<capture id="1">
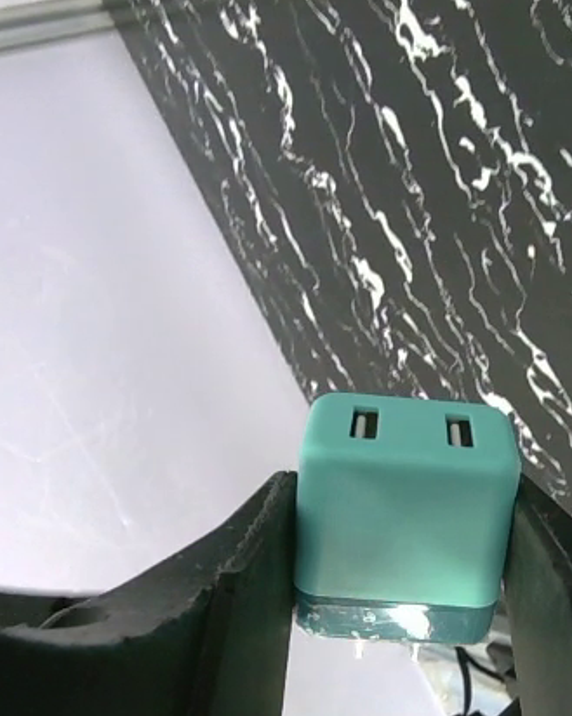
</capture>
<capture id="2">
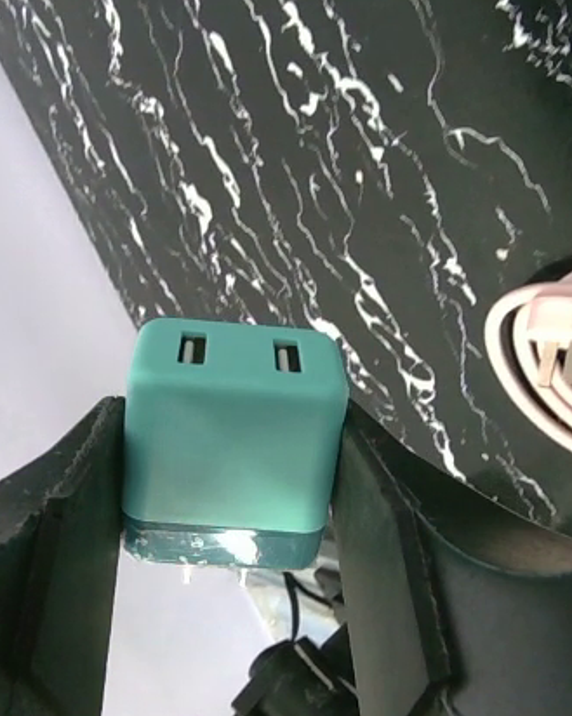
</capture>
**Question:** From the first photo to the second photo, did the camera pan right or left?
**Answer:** Right

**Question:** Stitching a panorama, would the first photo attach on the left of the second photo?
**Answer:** Yes

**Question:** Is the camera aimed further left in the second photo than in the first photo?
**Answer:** No

